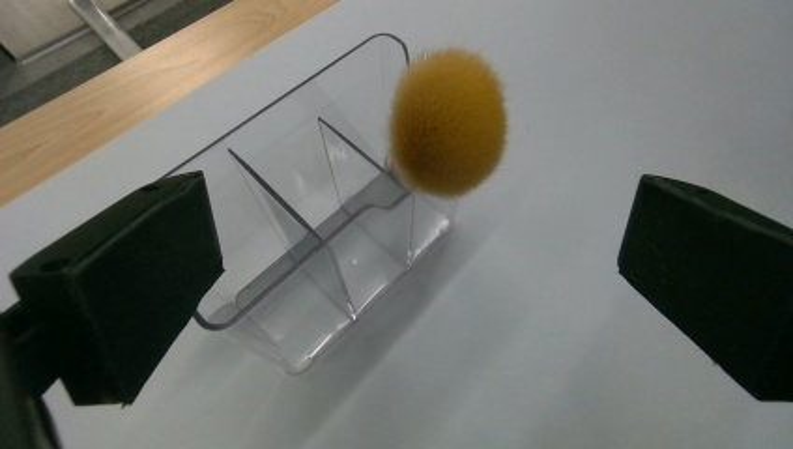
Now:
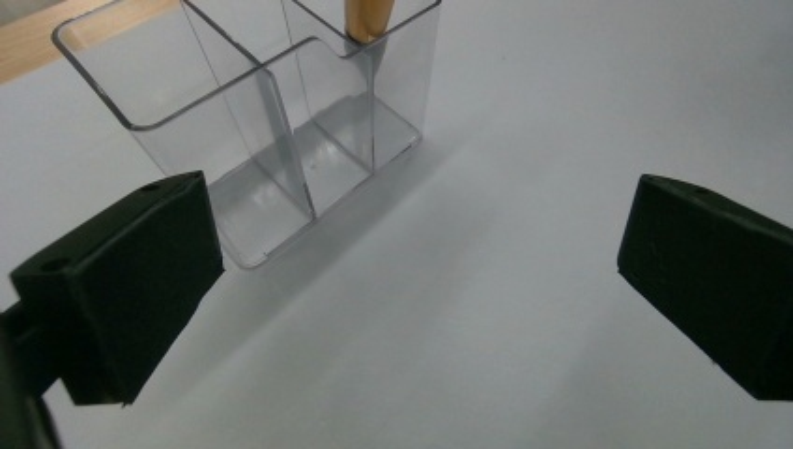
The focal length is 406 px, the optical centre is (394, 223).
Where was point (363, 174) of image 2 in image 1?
[399, 269]
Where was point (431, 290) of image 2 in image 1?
[473, 390]
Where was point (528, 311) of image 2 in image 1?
[569, 410]
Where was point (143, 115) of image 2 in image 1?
hidden
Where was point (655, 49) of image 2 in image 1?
[681, 110]
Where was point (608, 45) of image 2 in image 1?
[634, 108]
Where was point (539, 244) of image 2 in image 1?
[576, 335]
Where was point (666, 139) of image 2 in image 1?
hidden
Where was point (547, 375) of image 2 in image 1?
out of view
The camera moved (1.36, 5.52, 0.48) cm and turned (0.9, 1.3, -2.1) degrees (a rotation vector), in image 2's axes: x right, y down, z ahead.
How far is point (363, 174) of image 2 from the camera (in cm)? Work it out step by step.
In image 1: (399, 269)
Lens distortion: small
With the camera's turn undone = (399, 269) rotated by (-0.9, -1.3, 2.1) degrees = (388, 275)
Shift in y = 275 - 174 = 101 px
Pixels from centre = 275 - 223 = 52 px
Depth = (focal length · move down - pixels from centre · move ahead) / shift = (406 · 5.52 - 52 · 0.48) / 101 = (2241.12 - 24.96) / 101 = 2216.16 / 101 = 21.9 cm
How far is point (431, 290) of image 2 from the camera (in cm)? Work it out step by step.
In image 1: (473, 390)
Lens distortion: small
With the camera's turn undone = (473, 390) rotated by (-0.9, -1.3, 2.1) degrees = (458, 399)
Shift in y = 399 - 290 = 109 px
Pixels from centre = 399 - 223 = 176 px
Depth = (focal length · move down - pixels from centre · move ahead) / shift = (406 · 5.52 - 176 · 0.48) / 109 = (2241.12 - 84.48) / 109 = 2156.64 / 109 = 19.8 cm
